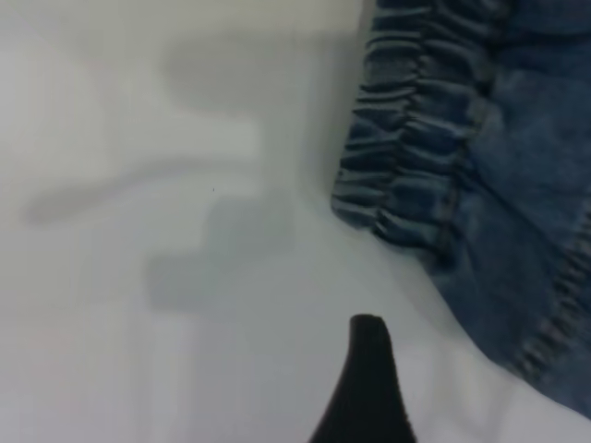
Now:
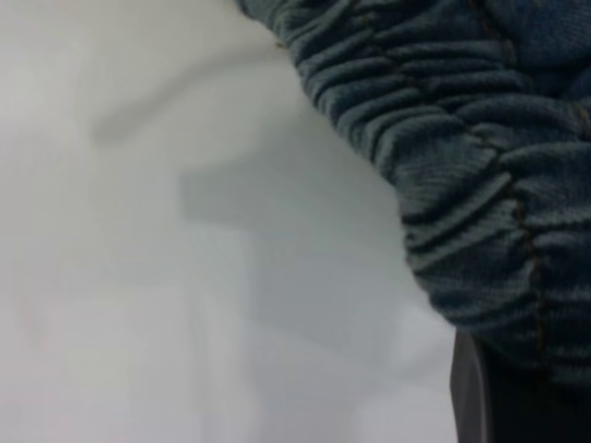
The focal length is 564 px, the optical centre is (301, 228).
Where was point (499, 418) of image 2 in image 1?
on the gripper
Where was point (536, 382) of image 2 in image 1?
on the gripper
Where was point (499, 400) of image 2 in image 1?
on the gripper
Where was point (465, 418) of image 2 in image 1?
on the gripper
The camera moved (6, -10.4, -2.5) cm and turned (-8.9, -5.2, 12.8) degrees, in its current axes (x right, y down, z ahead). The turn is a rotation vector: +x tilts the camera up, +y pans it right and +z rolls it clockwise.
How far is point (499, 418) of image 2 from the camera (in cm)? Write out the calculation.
Same point in image 1: it moves with the camera, so can't triangulate
Depth ≈ 8.7 cm
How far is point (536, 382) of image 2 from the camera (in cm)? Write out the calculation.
Same point in image 1: it moves with the camera, so can't triangulate
Depth ≈ 10.1 cm
